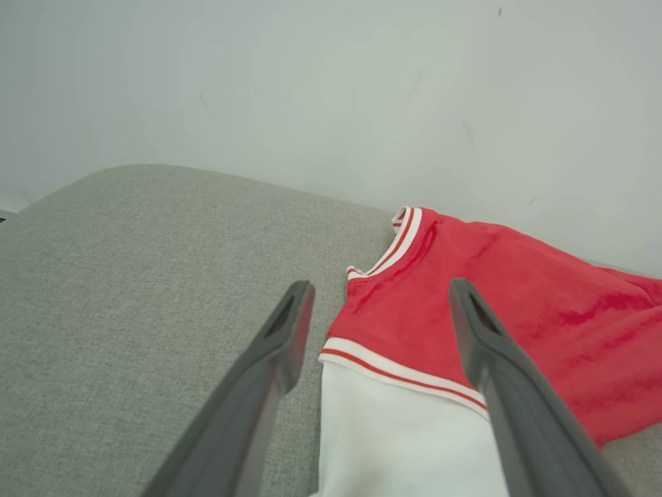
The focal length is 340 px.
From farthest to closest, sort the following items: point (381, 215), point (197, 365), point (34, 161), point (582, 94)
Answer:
point (34, 161) > point (582, 94) > point (381, 215) > point (197, 365)

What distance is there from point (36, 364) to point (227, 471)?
0.642 feet

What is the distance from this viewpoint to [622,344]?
9.26 inches

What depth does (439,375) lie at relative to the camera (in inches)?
8.02

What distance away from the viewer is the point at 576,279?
27.6cm

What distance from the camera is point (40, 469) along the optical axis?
15.6 cm

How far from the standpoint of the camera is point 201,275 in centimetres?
26.1

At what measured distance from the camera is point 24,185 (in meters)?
0.721

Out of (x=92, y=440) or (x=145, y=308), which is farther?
(x=145, y=308)

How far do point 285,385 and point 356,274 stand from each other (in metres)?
0.186

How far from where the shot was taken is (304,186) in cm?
62.7

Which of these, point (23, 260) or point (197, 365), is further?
point (23, 260)

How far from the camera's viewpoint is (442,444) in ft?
0.567

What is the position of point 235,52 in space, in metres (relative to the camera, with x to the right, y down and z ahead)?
(-0.144, -0.297, 0.520)

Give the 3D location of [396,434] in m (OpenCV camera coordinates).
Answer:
(0.034, 0.097, 0.176)

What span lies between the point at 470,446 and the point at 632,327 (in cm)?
18.5

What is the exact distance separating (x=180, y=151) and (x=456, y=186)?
1.621 feet

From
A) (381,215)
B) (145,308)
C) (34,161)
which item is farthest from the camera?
(34,161)

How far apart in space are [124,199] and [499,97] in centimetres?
51.6

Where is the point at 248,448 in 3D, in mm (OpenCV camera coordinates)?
(-14, 35, 62)

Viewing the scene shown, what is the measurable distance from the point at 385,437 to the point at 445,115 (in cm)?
49.1

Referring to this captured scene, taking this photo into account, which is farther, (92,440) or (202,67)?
(202,67)

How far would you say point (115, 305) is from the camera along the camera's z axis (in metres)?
0.231
